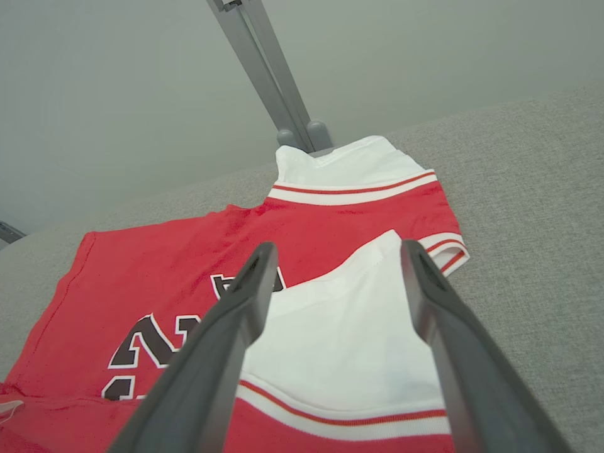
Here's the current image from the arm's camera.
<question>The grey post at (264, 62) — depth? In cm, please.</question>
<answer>55.0 cm.</answer>
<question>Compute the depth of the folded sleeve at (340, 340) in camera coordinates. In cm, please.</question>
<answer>19.9 cm.</answer>
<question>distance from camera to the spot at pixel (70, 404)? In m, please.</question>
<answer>0.243 m.</answer>
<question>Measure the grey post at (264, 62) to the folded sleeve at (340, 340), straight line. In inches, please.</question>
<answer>20.2 in.</answer>
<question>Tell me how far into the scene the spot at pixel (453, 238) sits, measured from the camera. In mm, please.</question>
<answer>215 mm.</answer>
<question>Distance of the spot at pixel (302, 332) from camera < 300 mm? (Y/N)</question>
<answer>Y.</answer>
